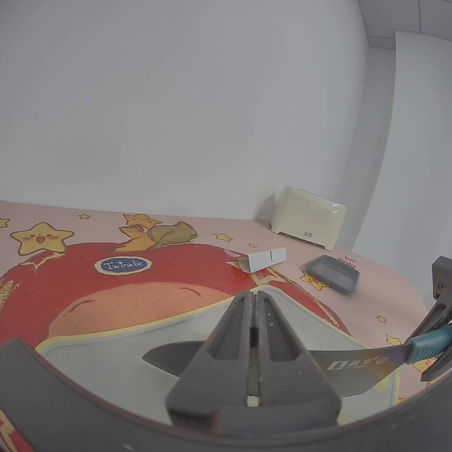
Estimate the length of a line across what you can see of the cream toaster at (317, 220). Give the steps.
Real size ≈ 23.4 cm
Edge pixels: (275, 206), (340, 229)
Size in pixels = √((340 − 275)² + (229 − 206)²) = 69 px
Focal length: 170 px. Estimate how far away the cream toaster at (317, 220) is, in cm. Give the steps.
Depth = focal length × real size ÷ size in pixels = 170 × 23.4 ÷ 69 = 57.7 cm
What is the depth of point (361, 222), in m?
1.195
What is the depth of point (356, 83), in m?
1.114
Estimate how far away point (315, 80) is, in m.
0.629
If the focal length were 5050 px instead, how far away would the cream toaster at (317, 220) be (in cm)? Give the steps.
Depth = focal length × real size ÷ size in pixels = 5050 × 23.4 ÷ 69 = 1712.6 cm
